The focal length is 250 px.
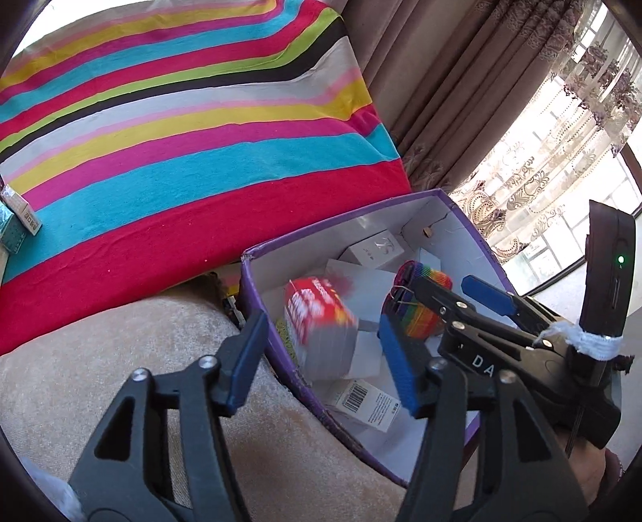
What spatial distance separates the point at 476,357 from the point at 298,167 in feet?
0.750

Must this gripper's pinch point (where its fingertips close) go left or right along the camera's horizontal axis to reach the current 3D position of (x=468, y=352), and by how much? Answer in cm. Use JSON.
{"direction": "right", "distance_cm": 7.0}

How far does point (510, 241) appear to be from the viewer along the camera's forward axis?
80.4cm

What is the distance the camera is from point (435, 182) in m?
0.870

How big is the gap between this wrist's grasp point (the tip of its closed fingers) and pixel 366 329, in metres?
0.136

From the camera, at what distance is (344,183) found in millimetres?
259

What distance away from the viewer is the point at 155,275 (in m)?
0.141

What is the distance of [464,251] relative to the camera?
1.090 feet

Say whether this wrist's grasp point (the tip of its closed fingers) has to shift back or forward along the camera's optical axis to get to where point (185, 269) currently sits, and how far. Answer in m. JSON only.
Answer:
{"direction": "forward", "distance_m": 0.023}

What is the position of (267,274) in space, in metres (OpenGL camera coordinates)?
(-0.053, -0.021, -0.225)

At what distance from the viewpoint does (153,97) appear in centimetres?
23.6

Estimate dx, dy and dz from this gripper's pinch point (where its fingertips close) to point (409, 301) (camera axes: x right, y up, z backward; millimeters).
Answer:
(68, -5, -56)

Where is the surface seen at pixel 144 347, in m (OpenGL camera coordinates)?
(-0.093, -0.049, -0.095)

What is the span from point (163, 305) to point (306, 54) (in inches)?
17.52

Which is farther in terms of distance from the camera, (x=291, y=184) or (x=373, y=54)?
(x=373, y=54)

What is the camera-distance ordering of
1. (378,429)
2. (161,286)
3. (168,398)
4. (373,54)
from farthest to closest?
(373,54) → (378,429) → (161,286) → (168,398)

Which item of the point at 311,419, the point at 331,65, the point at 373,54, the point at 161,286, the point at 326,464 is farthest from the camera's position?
the point at 373,54

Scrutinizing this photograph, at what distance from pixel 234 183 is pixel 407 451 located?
0.328 m

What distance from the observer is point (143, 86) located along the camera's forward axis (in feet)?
0.800

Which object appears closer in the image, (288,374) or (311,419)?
(311,419)

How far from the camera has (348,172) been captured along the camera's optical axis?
27.5cm

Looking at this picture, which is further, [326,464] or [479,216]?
[479,216]

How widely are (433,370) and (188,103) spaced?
14.52 inches

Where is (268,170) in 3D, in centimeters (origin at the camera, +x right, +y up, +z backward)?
(-5.5, 7.9, -22.9)

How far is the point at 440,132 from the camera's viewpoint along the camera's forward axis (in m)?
0.756

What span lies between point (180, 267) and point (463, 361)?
182 millimetres

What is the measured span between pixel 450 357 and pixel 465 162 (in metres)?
0.864
